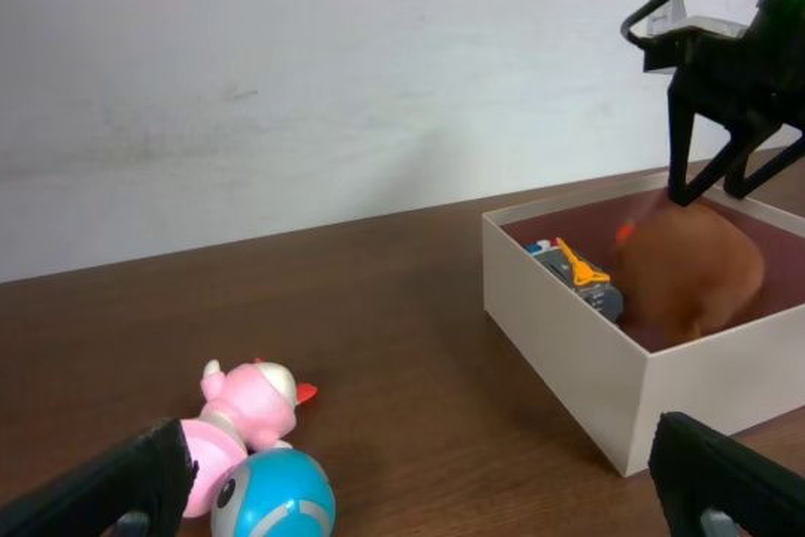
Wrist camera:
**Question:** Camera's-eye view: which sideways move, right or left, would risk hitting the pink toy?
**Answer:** left

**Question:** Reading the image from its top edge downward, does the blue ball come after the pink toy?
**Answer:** yes

